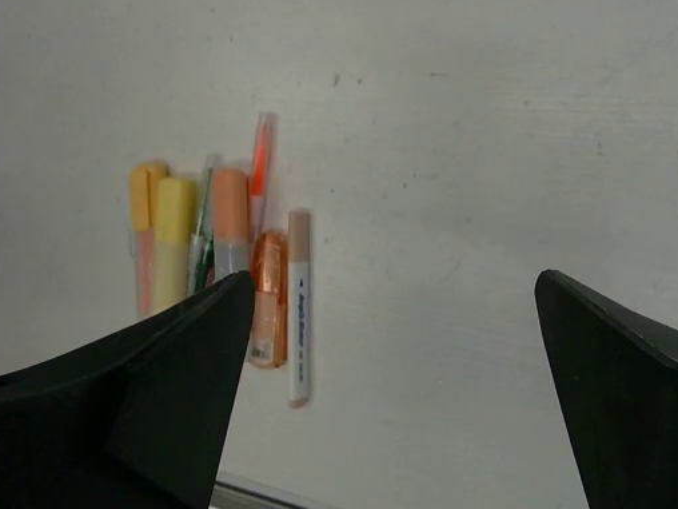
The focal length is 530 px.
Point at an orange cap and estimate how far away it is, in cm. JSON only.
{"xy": [230, 187], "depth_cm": 31.5}
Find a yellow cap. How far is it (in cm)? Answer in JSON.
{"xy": [146, 175], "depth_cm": 34.3}
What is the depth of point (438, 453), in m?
0.31
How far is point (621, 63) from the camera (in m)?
0.27
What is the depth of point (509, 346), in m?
0.30
